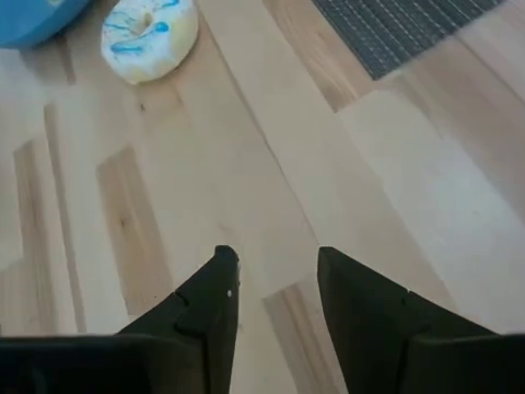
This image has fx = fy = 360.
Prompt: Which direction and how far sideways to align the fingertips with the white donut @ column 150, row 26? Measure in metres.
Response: Should be 0.081 metres left.

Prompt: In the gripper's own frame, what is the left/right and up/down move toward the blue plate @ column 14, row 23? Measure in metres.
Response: It's 0.267 metres left and 0.101 metres up in the gripper's frame.

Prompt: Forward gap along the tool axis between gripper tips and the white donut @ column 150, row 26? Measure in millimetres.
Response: 192 millimetres.

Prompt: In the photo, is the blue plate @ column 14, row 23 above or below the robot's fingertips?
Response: The blue plate @ column 14, row 23 appears above the robot's fingertips in the photo.

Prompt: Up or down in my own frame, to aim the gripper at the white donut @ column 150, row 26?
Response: It's up in the gripper's frame.

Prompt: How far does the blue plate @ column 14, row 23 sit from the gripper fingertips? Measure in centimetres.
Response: Close to 44.2 centimetres.

